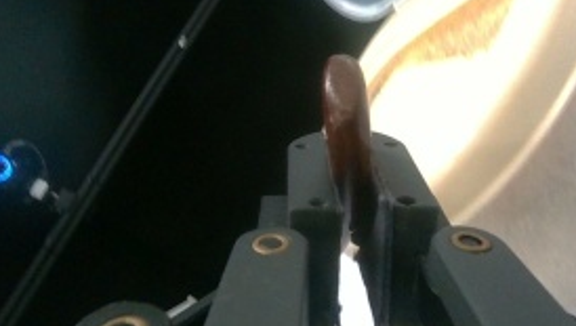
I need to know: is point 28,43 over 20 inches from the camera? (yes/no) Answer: yes
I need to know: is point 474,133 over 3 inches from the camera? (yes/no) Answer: yes
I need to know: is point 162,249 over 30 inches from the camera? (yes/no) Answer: yes
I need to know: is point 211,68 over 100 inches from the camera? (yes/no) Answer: no
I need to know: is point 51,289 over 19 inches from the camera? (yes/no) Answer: yes
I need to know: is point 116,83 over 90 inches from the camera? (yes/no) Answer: no
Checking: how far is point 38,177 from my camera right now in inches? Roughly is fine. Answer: 44
